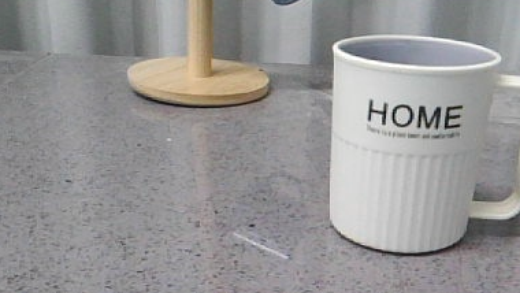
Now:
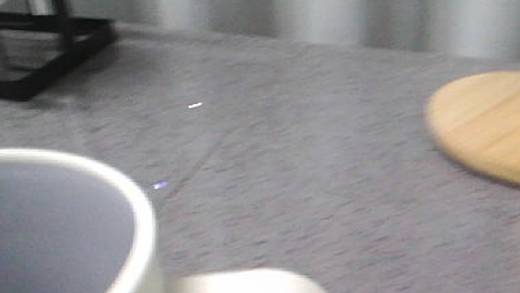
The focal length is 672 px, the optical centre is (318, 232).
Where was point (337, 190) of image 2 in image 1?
[66, 111]
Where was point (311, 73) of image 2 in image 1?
[49, 66]
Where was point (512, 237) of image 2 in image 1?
[172, 122]
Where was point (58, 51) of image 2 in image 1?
out of view
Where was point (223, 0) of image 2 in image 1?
out of view
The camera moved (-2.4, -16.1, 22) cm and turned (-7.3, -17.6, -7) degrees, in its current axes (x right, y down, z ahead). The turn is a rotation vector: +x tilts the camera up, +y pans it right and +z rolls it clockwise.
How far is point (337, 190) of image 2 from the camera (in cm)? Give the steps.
Match in image 1: (66, 111)
Lens distortion: small
With the camera's turn undone = (66, 111) rotated by (7.3, 17.6, 7) degrees = (300, 13)
Parallax in y = 13 - 190 = -177 px
Pixels from centre = 13 - 232 = -219 px
Depth = (focal length * move down - pixels from centre * move ahead) / parallax = (672 * (-16.1) - (-219) * 22) / (-177) = (-10819.2 - (-4818)) / (-177) = -6001.2 / (-177) = 33.9 cm
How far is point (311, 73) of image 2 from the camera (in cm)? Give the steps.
Match in image 1: (49, 66)
Lens distortion: small
With the camera's turn undone = (49, 66) rotated by (7.3, 17.6, 7) degrees = (288, -33)
Parallax in y = -33 - 73 = -106 px
Pixels from centre = -33 - 232 = -265 px
Depth = (focal length * move down - pixels from centre * move ahead) / parallax = (672 * (-16.1) - (-265) * 22) / (-106) = (-10819.2 - (-5830)) / (-106) = -4989.2 / (-106) = 47.1 cm
